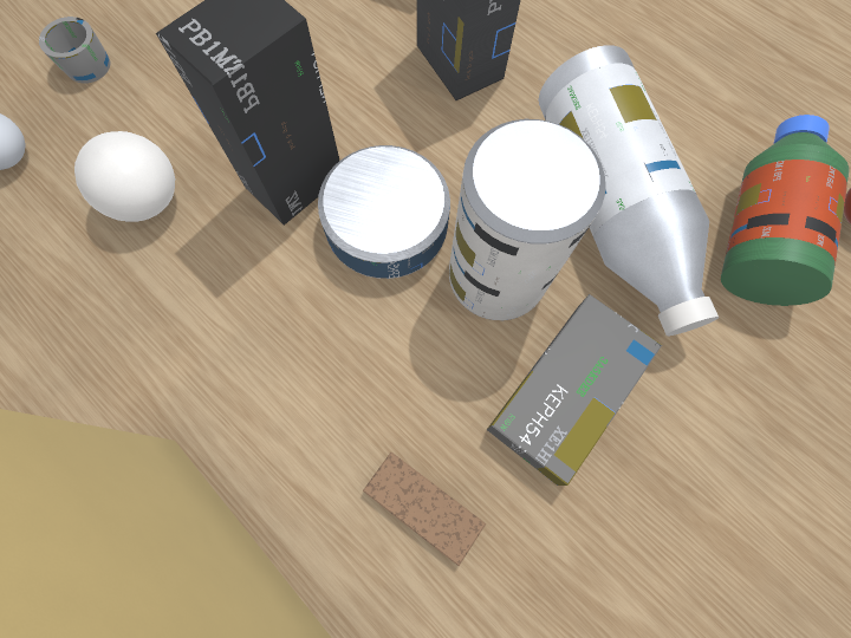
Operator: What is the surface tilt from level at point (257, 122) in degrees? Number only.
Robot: 90
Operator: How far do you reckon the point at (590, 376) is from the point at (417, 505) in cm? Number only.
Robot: 13
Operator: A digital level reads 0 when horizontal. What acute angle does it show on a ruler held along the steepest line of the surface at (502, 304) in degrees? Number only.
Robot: 90
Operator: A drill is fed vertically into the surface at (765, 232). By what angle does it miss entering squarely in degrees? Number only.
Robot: 47
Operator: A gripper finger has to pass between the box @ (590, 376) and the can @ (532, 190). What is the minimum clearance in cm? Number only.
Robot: 2
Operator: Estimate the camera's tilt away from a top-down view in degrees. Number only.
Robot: 18
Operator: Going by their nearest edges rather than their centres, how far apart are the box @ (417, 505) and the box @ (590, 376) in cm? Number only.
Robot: 4
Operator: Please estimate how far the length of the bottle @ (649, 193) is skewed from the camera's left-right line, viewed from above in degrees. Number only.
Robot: 75
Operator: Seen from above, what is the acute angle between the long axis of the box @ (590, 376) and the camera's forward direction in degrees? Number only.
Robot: 36
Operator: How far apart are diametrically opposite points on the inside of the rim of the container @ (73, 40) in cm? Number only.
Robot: 3
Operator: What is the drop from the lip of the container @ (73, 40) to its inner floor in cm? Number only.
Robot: 2
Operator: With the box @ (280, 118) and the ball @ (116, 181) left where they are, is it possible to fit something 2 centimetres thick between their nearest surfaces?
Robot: Yes.
